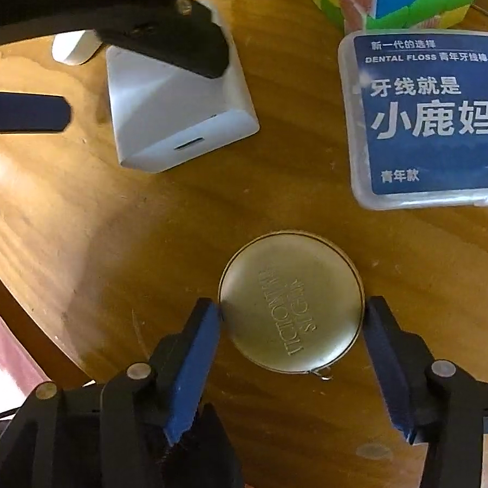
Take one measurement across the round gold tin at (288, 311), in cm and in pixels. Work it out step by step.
Real size ≈ 5.2 cm
Endpoints: (283, 373), (297, 230)
Apparent size = √((297 − 283)² + (373 − 230)²) = 144 px
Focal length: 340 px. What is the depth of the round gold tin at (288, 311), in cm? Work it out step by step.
Depth = focal length × real size / apparent size = 340 × 5.2 / 144 = 12.3 cm
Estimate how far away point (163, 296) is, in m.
0.14
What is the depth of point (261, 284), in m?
0.12
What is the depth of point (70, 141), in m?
0.15
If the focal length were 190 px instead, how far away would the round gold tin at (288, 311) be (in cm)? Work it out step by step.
Depth = focal length × real size / apparent size = 190 × 5.2 / 144 = 6.9 cm
